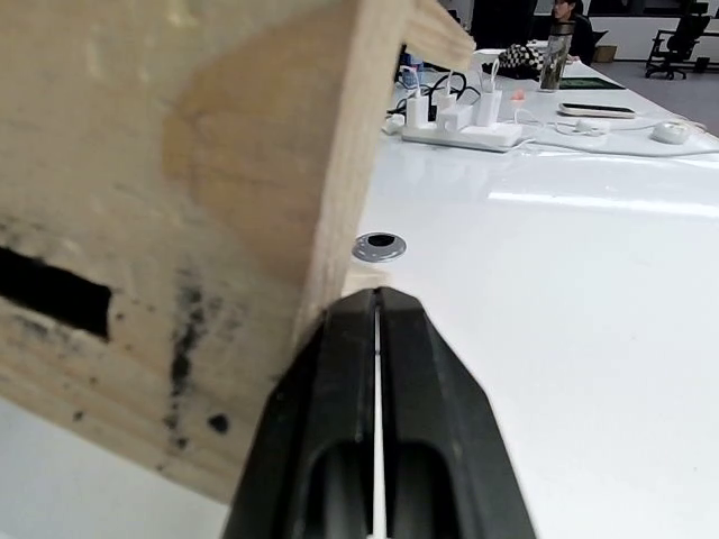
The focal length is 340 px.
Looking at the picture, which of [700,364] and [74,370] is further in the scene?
[700,364]

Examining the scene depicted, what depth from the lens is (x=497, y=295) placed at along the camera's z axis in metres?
0.296

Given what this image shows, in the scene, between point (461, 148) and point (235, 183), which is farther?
point (461, 148)

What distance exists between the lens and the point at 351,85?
69 mm

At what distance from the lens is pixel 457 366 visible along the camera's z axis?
0.221 ft

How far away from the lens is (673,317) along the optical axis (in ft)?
0.866

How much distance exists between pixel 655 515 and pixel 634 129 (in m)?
0.812

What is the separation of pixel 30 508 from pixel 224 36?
23.7cm

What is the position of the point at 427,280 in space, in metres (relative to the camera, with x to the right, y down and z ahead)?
(0.059, -0.005, 0.318)

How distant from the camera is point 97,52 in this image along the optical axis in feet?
0.258

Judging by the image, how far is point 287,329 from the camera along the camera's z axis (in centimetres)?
7.9

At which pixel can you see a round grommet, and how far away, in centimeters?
(373, 241), 37.4 centimeters

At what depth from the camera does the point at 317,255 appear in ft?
0.250

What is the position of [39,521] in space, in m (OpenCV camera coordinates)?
(-0.159, 0.116, 0.163)

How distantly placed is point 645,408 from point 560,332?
0.069m

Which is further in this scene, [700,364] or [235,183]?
[700,364]

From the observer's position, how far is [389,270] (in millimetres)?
333

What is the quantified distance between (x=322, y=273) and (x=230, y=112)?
0.133ft
